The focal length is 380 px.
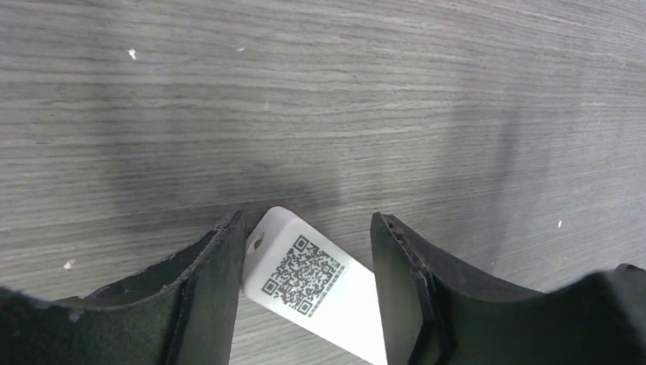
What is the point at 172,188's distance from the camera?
0.136m

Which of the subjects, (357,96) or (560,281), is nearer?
(357,96)

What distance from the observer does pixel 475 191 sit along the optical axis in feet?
0.744

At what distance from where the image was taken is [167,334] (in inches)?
2.60

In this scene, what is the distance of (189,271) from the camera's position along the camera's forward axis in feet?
0.286

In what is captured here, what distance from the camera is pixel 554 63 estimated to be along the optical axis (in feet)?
0.792

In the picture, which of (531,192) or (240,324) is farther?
(531,192)

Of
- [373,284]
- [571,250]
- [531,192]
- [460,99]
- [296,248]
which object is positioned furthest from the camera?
[571,250]

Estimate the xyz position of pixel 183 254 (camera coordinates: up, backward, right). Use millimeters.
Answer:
(-19, -98, -36)

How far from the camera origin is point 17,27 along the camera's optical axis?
0.105m

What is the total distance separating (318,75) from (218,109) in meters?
0.045

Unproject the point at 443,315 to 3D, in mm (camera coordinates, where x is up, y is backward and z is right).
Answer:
(-25, -70, 22)

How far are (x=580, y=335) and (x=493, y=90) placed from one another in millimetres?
202

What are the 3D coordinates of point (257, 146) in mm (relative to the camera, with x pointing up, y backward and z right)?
(14, -150, -26)

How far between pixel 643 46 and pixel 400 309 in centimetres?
34.0

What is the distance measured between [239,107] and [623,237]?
1.296ft

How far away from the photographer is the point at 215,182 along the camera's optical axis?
14.4 cm

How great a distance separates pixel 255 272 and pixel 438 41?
14.1 centimetres

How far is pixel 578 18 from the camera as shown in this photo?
0.244 metres

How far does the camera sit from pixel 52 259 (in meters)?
0.122

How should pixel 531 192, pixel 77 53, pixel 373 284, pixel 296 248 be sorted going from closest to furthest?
pixel 77 53
pixel 296 248
pixel 373 284
pixel 531 192

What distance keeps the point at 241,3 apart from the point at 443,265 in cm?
11.2

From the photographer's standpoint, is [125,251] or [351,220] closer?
[125,251]
